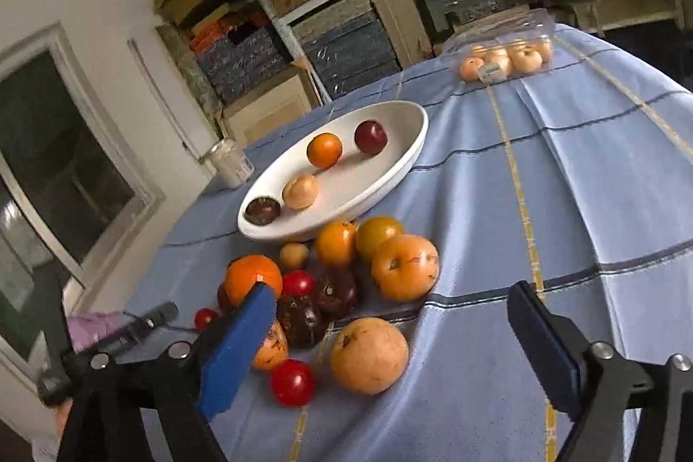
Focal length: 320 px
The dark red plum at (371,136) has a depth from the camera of 36 cm.
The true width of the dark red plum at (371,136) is 4 cm.
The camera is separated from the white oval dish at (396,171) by 27 cm.
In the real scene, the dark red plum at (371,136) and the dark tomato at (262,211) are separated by 15 cm, point to point.
